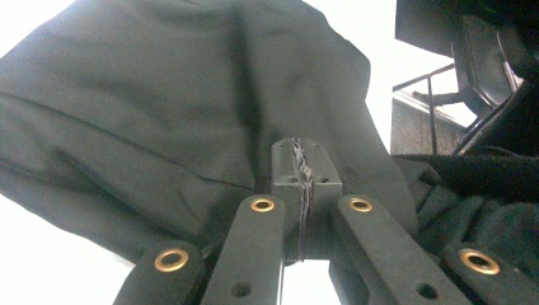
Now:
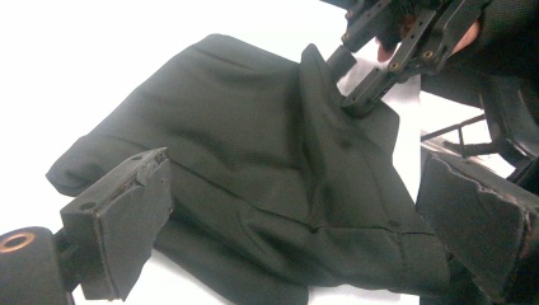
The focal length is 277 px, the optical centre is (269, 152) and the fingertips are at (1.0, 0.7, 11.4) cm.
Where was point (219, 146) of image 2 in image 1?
[153, 101]
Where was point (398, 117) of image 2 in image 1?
[368, 61]
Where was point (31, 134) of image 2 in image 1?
out of view
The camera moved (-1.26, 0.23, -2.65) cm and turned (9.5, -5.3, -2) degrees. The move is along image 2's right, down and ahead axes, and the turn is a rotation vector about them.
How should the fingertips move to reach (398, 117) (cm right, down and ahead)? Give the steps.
Same point in image 1: (368, 61)
Lens distortion: small
Corrected for the turn = (368, 61) rotated by (-9.5, 5.3, 2) degrees = (396, 111)
Parallax in y = 111 - 117 = -6 px, too small to triangulate
Estimated depth ≈ 24.2 cm
Right of the camera = (x - centre x) × depth / focal length = (398 - 269) × 24.2 / 277 = 11.3 cm
Down from the camera = (y - centre y) × depth / focal length = (117 - 152) × 24.2 / 277 = -3.1 cm
Offset = (right, down, depth) - fingertips = (11.3, -3.1, 24.2) - (1.0, 0.7, 11.4) = (10.3, -3.8, 12.8) cm
Between the fingers? no
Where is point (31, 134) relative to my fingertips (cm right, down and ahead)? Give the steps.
Same point in image 1: out of view, so can't triangulate
Estimated depth ≈ 17.3 cm
Right of the camera ≈ -15.1 cm
Down from the camera ≈ -1.2 cm
Offset = (right, down, depth) - fingertips = (-15.1, -1.2, 17.3) - (1.0, 0.7, 11.4) = (-16.1, -1.9, 5.9) cm
Between the fingers? no
